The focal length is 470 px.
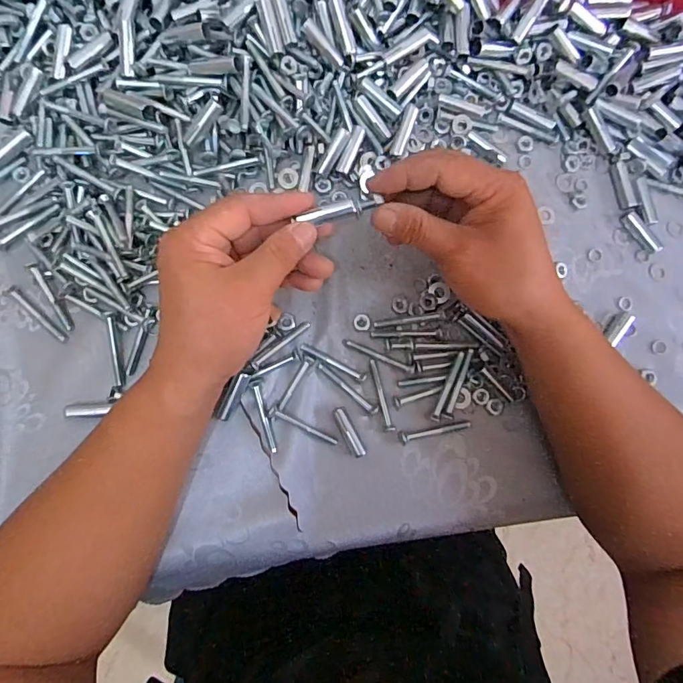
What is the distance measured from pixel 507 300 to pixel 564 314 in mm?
40

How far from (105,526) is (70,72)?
0.334 m

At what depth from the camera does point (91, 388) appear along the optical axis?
1.150ft

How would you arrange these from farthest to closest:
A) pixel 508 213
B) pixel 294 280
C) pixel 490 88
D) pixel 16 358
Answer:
1. pixel 490 88
2. pixel 16 358
3. pixel 294 280
4. pixel 508 213

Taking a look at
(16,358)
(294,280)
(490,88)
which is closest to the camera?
(294,280)

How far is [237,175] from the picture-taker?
1.216 feet

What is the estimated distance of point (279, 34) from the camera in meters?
0.346

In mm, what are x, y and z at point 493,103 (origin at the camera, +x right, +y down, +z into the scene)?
(126, -198, 390)

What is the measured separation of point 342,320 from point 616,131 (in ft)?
0.921

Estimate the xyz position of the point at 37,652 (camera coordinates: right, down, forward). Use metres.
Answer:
(-0.172, 0.176, 0.265)

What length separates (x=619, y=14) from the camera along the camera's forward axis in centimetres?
38.4

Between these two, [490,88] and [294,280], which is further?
[490,88]

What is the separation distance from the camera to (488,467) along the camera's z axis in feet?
1.196

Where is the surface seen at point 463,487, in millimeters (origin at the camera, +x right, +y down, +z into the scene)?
(94, 113, 361)

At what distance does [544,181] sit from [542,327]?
0.543ft

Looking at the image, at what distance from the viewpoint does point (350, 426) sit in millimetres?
352

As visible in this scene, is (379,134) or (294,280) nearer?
(294,280)

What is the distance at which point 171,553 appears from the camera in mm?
340

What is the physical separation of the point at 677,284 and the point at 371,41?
32.1 cm

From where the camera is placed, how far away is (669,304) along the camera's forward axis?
39.1 cm

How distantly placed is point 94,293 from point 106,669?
0.998m

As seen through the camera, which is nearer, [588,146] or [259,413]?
[259,413]

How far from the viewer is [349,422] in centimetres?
35.3
